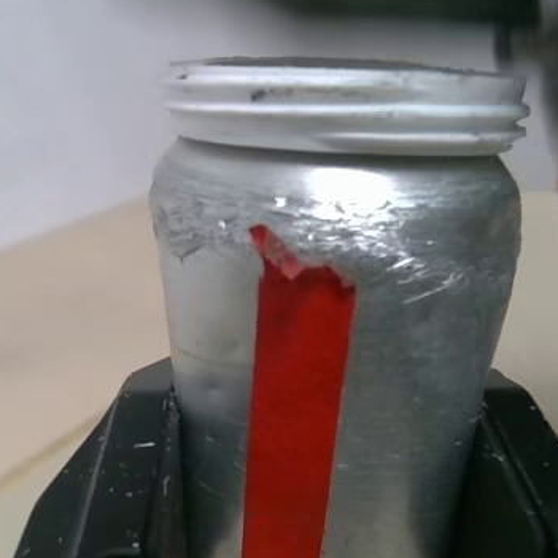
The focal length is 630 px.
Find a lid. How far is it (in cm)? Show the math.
Location: (290, 104)
Endpoints: (166, 98), (527, 114)
Apparent size = sqrt((527 - 166)^2 + (114 - 98)^2) = 361 px
Actual size: about 3.6 cm
Depth = focal length * actual size / apparent size = 630 * 3.6 / 361 = 6.3 cm
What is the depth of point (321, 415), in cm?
6.4
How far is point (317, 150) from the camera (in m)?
0.059
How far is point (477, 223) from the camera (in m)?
0.062
